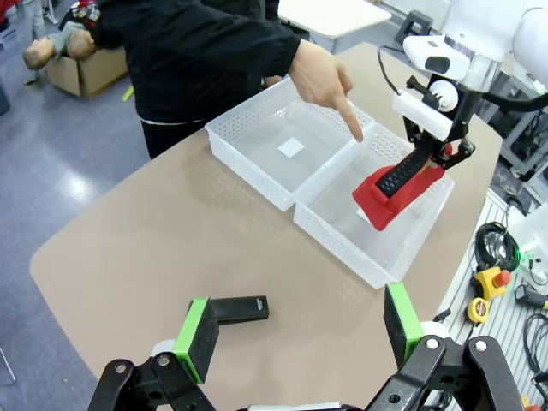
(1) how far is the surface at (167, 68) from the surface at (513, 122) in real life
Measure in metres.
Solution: 2.956
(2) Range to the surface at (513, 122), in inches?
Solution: 86.1
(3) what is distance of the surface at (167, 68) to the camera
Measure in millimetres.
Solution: 565
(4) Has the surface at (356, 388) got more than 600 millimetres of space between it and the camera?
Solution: No.
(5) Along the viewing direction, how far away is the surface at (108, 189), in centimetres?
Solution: 157.8
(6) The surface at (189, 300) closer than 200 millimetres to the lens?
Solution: No.
